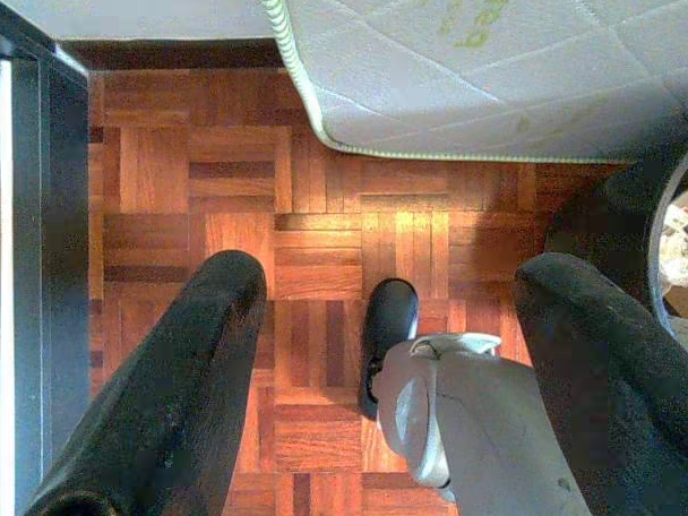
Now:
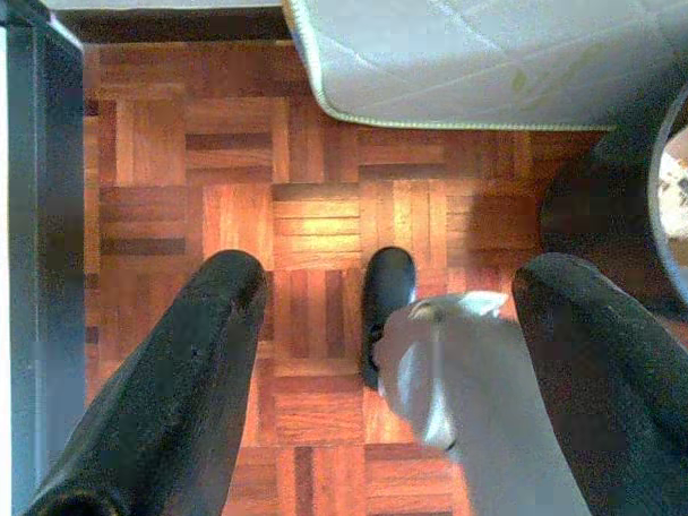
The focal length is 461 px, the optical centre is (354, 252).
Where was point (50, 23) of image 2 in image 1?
[55, 53]
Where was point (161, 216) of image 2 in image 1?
[163, 243]
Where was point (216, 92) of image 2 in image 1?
[219, 119]
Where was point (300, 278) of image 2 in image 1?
[301, 308]
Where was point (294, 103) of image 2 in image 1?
[297, 132]
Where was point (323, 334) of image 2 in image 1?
[323, 363]
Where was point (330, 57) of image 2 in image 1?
[329, 104]
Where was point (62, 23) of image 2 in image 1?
[67, 52]
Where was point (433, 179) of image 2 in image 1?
[436, 210]
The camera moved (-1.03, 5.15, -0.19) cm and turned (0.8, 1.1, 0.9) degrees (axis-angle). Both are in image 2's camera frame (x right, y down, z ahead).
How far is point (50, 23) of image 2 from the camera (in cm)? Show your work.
Same point in image 1: (55, 53)
Lens distortion: small
Without the rotation = (55, 53) rotated by (-0.8, -1.1, -0.9) degrees = (41, 63)
Parallax in y = 63 - 23 = 40 px
Pixels from centre = 63 - 252 = -189 px
Depth = (focal length · move down - pixels from centre · move ahead) / parallax = (461 · 5.15 - (-189) · (-0.19)) / 40 = (2374.15 - 35.91) / 40 = 2338.24 / 40 = 58.5 cm
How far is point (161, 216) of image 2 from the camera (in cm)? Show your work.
Same point in image 1: (163, 243)
Lens distortion: small
Without the rotation = (163, 243) rotated by (-0.8, -1.1, -0.9) degrees = (153, 252)
Parallax in y = 252 - 216 = 36 px
Pixels from centre = 252 - 252 = 0 px
Depth = (focal length · move down - pixels from centre · move ahead) / parallax = (461 · 5.15 - 0 · (-0.19)) / 36 = (2374.15 - 0) / 36 = 2374.15 / 36 = 65.9 cm
